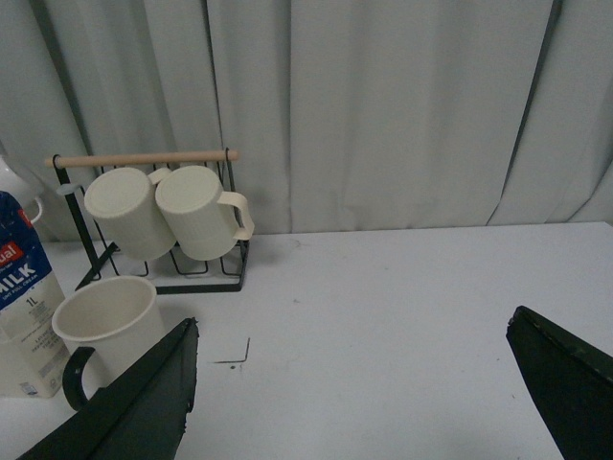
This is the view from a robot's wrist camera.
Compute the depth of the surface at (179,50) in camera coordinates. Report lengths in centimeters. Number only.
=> 46.6
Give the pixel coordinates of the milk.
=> (24,288)
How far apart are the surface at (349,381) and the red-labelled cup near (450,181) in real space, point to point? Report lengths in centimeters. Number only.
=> Not found
